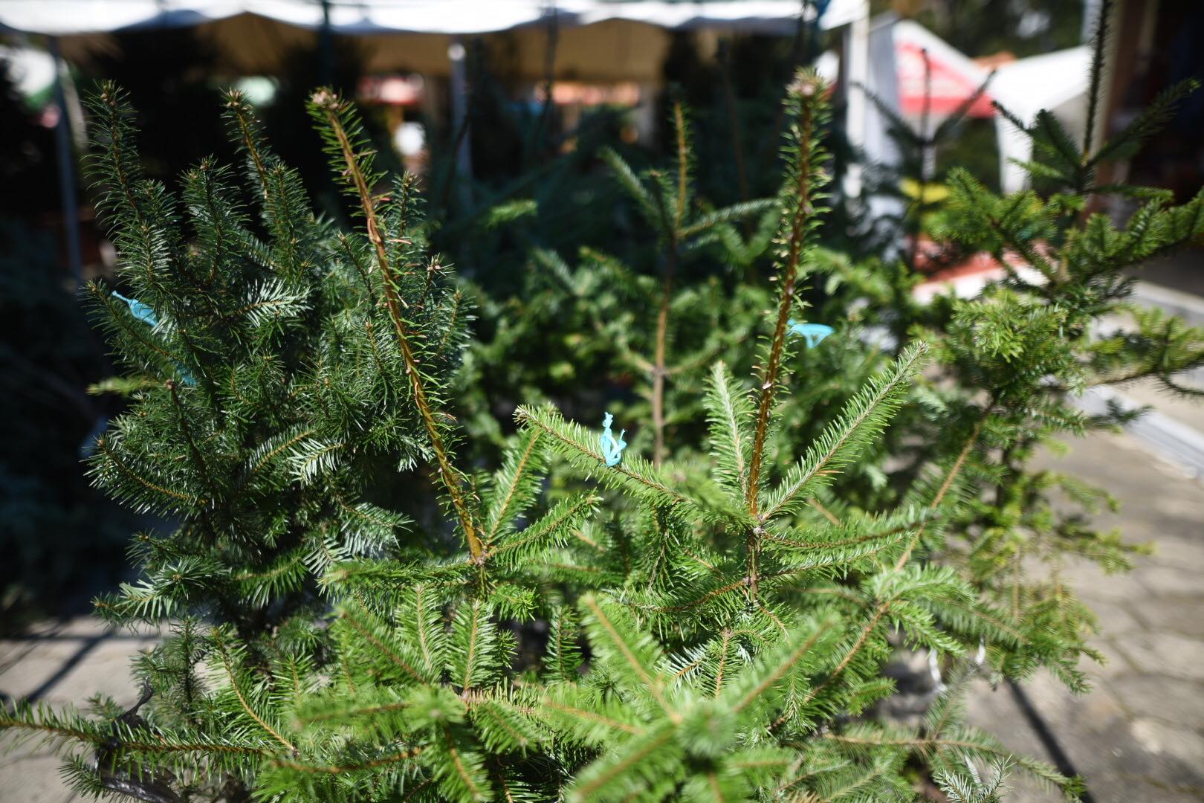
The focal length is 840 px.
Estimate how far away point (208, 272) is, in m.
1.962
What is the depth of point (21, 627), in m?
3.699
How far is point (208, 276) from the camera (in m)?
1.962
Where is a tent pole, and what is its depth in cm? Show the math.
Pixel: (68, 171)
Opposite edges: (56, 36), (77, 284)
Apparent size = √((77 − 56)² + (284 − 36)²) = 249 px
Actual size ≈ 130.0 cm
Distance from the camera = focal length × actual size / apparent size = 840 × 130.0 / 249 = 438.6 cm
